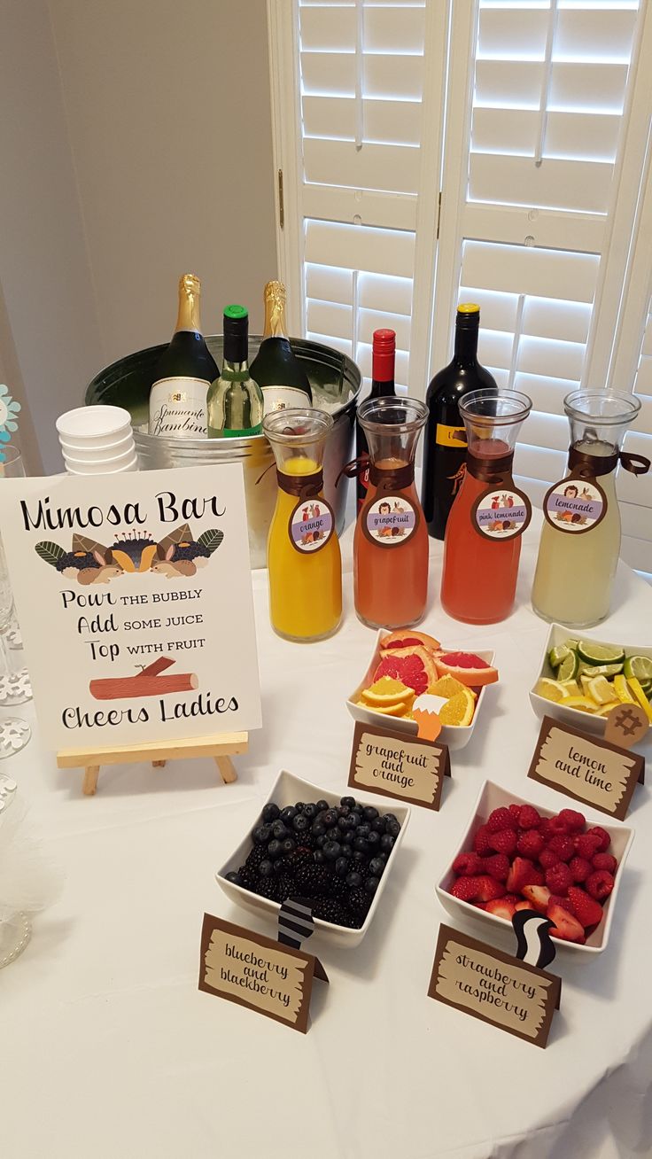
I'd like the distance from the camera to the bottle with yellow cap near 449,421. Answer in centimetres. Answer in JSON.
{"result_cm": 135.3}
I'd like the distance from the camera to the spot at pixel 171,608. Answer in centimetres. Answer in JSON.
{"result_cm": 107.7}
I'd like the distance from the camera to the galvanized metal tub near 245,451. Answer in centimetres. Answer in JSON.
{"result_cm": 129.3}
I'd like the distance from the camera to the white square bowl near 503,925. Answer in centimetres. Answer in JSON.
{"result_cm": 93.5}
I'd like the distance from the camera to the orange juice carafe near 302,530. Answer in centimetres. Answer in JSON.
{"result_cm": 121.6}
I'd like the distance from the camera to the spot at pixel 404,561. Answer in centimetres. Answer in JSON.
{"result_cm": 126.7}
